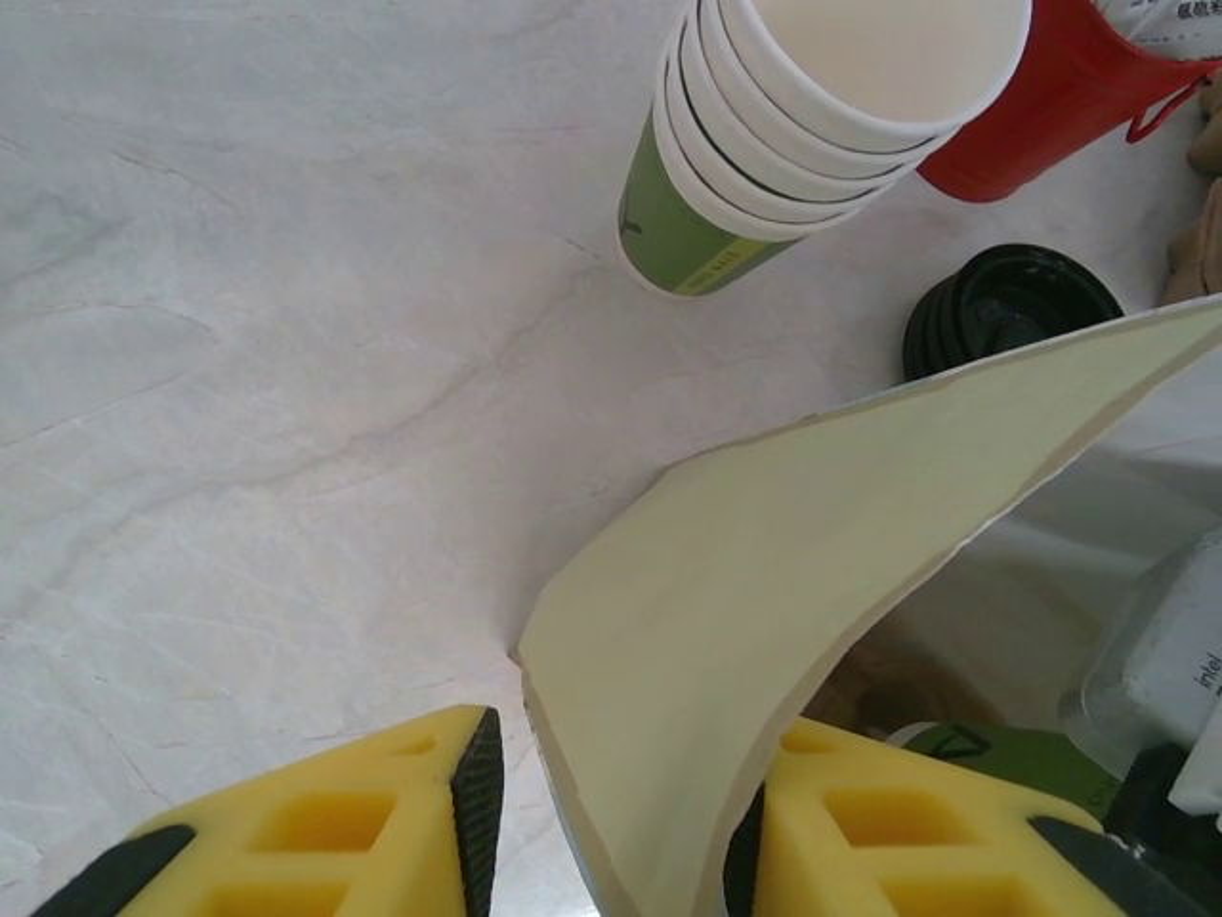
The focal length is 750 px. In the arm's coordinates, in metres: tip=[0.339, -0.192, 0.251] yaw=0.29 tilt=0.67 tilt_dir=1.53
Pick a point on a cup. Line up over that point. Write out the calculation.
Cup: pixel (881, 75)
Going straight down, the gripper lands at: (463, 639)
Error right in the picture ≈ 0.087 m
Error up in the picture ≈ 0.148 m
Picture right, in the arm's axes = (cos(yaw), sin(yaw)) = (cos(0.29), sin(0.29)) = (0.958, 0.286)
Picture up, in the arm's axes = (-sin(yaw), cos(yaw)) = (-0.286, 0.958)
Move = error right × picture right + error up × picture up = 0.087 × (0.958, 0.286) + 0.148 × (-0.286, 0.958) = (0.041, 0.167) m
New position = tip + move = (0.339, -0.192) + (0.041, 0.167) = (0.380, -0.025) m
Length of the move = √(0.041² + 0.167²) = 0.172 m
Lined up already (within 0.02 m)? 0.172 ≥ 0.02, so no
